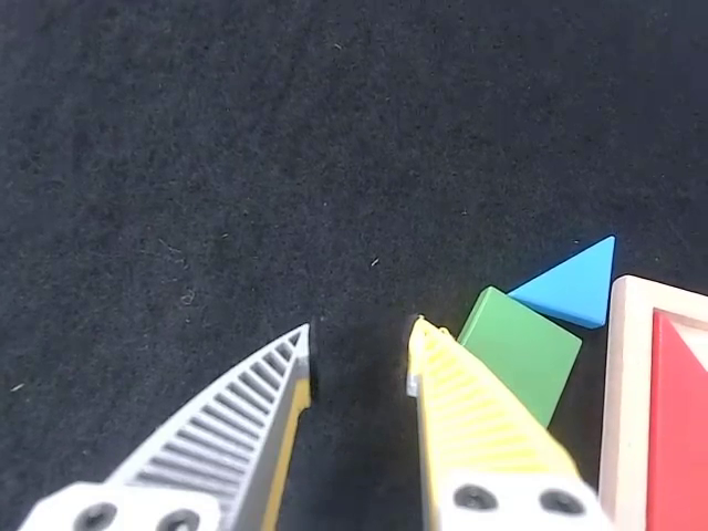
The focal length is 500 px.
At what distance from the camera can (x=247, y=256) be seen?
0.169 meters

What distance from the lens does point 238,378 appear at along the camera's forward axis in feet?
0.359

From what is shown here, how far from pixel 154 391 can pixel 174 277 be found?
36 millimetres

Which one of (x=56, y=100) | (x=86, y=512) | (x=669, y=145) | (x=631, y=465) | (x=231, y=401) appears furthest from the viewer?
(x=669, y=145)

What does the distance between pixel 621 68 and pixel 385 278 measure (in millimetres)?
141

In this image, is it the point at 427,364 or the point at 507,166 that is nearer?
the point at 427,364

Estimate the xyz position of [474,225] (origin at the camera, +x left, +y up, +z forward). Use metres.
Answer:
(-0.048, 0.012, 0.182)

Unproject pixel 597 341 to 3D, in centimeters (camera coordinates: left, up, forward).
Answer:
(-8.8, -2.8, 17.4)

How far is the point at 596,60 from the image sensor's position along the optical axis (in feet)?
0.699

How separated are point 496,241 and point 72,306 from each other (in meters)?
0.143

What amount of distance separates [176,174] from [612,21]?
197 mm

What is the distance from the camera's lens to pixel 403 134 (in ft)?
0.626

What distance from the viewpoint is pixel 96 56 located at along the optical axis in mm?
186

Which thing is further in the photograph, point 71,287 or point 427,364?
point 71,287

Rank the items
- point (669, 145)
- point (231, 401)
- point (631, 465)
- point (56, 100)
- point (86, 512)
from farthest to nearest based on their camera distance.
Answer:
point (669, 145), point (56, 100), point (631, 465), point (231, 401), point (86, 512)

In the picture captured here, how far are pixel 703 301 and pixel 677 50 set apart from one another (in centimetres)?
11.7

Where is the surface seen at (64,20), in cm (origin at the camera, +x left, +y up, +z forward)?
(10.4, 8.9, 18.9)

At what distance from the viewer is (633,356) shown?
165 mm

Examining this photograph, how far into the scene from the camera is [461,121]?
0.196 meters

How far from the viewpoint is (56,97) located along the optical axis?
0.179m

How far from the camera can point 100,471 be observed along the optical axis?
0.470ft

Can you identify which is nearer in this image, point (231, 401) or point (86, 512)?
point (86, 512)

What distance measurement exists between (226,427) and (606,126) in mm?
188
